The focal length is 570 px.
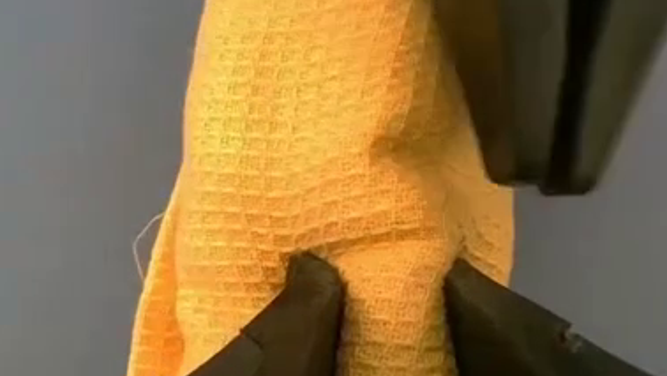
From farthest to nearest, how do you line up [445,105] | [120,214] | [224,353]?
[120,214] → [445,105] → [224,353]

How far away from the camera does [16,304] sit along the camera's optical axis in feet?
0.392

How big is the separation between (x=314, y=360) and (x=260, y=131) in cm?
4.3

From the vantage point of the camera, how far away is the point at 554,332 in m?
0.074

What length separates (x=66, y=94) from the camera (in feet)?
0.440

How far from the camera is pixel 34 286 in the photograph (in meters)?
0.121

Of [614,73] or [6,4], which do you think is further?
[6,4]

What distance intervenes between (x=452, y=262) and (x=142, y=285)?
0.067m

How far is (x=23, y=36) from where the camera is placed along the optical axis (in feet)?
0.450

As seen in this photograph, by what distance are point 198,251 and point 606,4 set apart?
0.074 metres

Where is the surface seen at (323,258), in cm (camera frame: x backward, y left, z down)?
(-10.1, 0.2, 1.2)

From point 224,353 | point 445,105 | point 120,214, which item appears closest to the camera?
point 224,353

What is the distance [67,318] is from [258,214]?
5.4cm

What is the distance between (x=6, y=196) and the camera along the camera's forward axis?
0.413ft

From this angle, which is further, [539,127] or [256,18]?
[256,18]

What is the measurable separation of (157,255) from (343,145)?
47 millimetres

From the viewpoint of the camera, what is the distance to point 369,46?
0.096m

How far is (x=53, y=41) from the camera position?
138 mm

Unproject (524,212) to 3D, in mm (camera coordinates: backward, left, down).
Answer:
(-138, -46, 6)

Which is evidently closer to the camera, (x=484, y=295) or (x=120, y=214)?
(x=484, y=295)

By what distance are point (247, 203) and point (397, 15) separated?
0.134ft

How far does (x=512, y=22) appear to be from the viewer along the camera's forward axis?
0.229 feet

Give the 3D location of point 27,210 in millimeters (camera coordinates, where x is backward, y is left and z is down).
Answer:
(-125, 68, 5)
